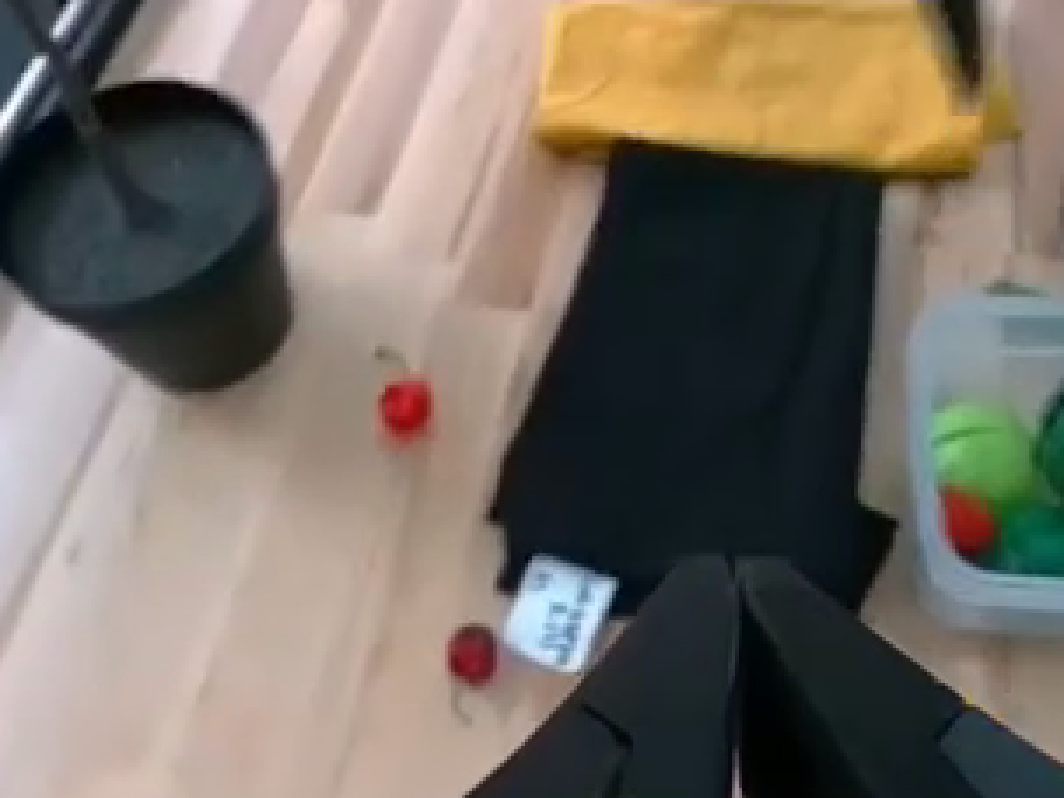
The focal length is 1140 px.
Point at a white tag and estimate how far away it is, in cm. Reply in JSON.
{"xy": [561, 614], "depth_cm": 46.7}
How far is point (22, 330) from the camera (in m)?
0.546
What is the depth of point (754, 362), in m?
0.516
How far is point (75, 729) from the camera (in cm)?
45.2
